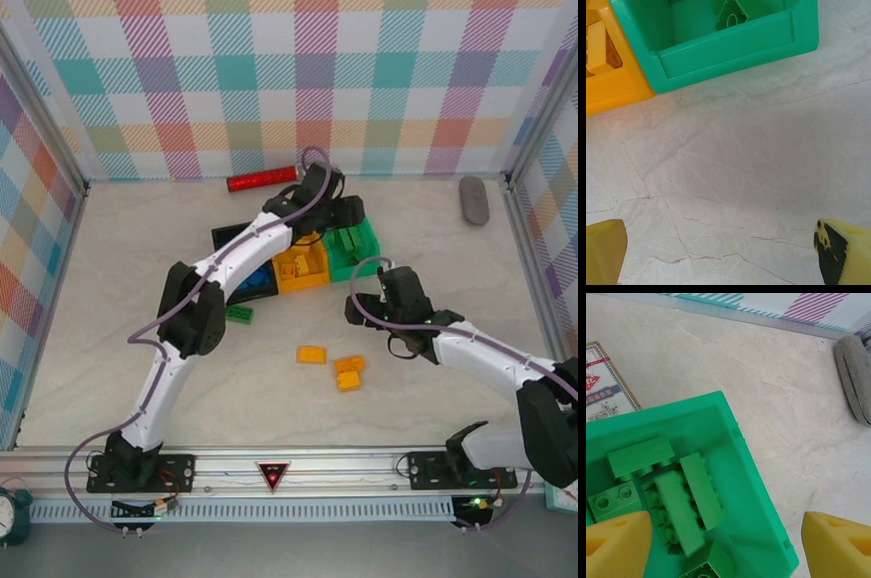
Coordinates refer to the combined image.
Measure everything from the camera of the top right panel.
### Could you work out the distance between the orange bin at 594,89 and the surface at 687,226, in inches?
5.1 inches.

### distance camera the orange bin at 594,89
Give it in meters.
0.177 meters.

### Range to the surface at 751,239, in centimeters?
16.1 centimeters.

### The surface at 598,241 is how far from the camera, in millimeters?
72 millimeters.

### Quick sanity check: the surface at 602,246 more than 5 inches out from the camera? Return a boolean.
False

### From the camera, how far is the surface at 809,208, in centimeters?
15.7 centimeters.

